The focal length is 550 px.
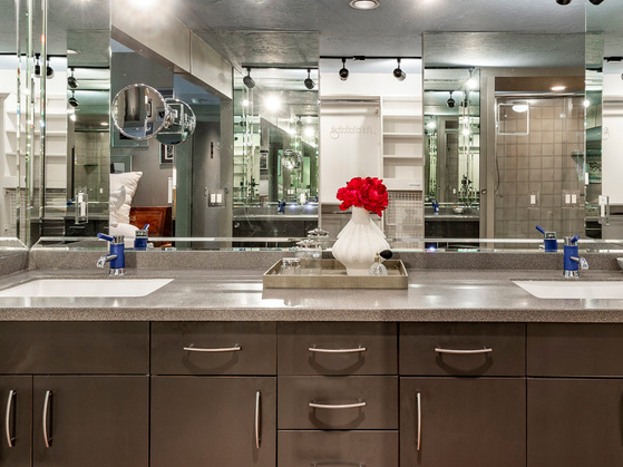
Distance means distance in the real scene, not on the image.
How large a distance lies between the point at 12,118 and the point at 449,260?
1.97 meters

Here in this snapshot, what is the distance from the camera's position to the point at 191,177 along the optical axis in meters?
2.45

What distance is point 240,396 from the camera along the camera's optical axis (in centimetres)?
170

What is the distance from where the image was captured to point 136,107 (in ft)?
8.03

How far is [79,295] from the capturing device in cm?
206

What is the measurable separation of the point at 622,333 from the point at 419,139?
3.76 ft

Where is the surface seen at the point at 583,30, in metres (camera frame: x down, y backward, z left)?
(-0.90, -2.29, -1.21)

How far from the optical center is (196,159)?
245cm

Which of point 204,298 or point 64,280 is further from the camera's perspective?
point 64,280

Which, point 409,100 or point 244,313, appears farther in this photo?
point 409,100

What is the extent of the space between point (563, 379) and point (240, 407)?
0.97 metres

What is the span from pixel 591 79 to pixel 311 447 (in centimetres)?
189

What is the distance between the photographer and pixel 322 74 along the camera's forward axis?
2.41 meters

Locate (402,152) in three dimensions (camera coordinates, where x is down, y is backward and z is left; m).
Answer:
(-0.37, -2.40, -0.41)

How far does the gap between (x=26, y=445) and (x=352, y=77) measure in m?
1.80

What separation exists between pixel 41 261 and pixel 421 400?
1745 millimetres

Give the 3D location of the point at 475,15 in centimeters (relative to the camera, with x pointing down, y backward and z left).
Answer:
(-98, -234, -74)

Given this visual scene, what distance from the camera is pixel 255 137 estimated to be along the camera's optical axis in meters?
2.44

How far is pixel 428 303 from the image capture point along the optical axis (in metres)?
1.71

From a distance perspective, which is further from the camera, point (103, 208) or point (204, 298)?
point (103, 208)

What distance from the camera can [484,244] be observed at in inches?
94.2
